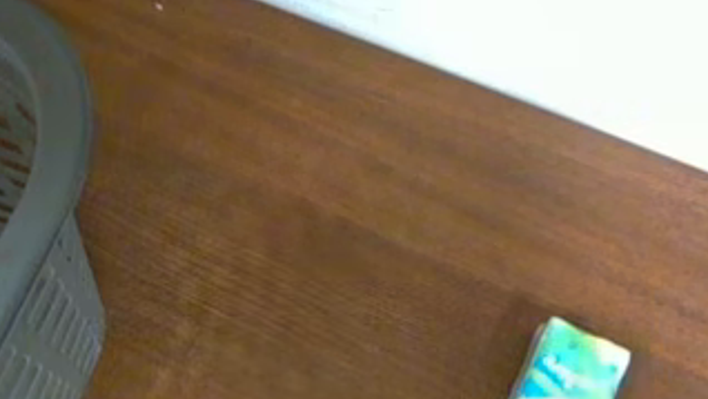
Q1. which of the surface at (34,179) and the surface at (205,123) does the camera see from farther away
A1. The surface at (205,123).

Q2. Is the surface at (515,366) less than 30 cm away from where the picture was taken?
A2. No.

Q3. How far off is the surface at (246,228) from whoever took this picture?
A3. 53.3 cm.

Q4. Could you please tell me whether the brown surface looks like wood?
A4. Yes, the brown surface has a visible wood grain.

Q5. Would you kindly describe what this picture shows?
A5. A brown wood-grain surface with part of a grey slotted plastic basket on the left, a small turquoise and green packet at the lower right, and a white area along the top right.

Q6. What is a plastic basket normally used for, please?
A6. It is normally used for holding, storing or carrying things.

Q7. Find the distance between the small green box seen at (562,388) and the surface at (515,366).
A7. 3.8 cm.

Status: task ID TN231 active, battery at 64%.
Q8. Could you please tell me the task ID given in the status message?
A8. The task ID is TN231.

